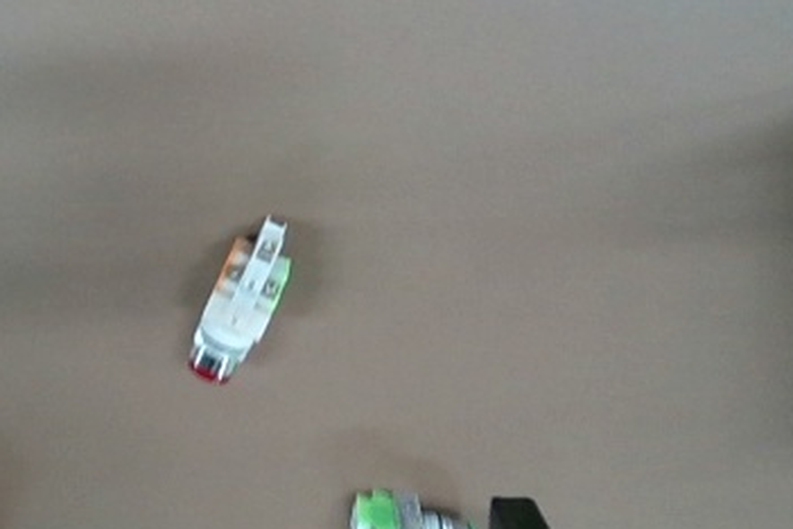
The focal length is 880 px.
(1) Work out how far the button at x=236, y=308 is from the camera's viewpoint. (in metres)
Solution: 0.412 metres
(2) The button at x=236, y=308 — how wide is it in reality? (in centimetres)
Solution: 3.1 centimetres
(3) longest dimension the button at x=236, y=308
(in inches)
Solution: 3.4 inches
